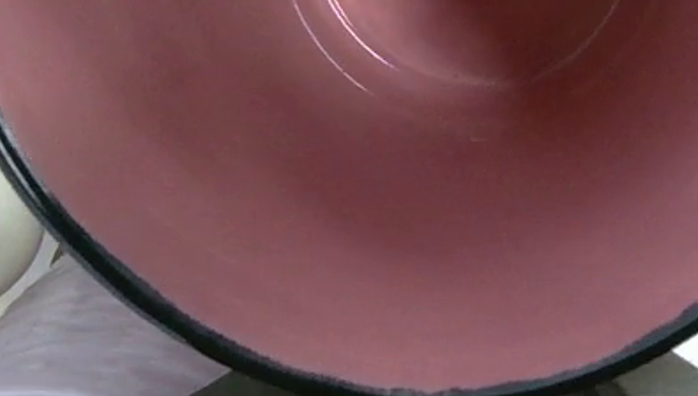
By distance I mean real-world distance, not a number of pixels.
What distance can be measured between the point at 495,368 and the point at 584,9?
106 mm

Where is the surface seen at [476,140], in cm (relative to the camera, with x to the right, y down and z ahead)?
(2.4, -1.1, 14.2)

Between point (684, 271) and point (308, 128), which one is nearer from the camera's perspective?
point (684, 271)

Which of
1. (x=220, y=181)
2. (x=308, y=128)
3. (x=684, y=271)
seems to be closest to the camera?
(x=684, y=271)

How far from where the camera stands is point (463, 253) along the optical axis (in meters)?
0.099

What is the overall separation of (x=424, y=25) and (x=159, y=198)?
0.313ft

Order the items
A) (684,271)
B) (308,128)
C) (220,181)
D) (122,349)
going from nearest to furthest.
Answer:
(684,271) → (220,181) → (308,128) → (122,349)

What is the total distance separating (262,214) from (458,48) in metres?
0.085

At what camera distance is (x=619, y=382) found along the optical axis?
0.279ft

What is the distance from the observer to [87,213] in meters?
0.076

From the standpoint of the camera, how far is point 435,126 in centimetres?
14.9

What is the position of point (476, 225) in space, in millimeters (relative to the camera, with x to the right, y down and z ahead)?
(18, 4, 107)

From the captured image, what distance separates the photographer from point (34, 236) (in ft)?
0.658

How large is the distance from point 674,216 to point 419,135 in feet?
0.220

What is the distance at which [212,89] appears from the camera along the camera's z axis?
4.36 inches

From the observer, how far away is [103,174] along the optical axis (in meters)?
0.082

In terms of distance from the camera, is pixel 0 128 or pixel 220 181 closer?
pixel 0 128

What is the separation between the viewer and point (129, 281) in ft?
0.245

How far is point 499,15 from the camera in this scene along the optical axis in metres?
0.162

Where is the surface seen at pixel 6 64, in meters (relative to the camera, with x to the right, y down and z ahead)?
(-0.031, -0.013, 0.076)

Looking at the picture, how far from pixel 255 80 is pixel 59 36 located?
4.2 centimetres

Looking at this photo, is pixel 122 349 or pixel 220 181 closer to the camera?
pixel 220 181
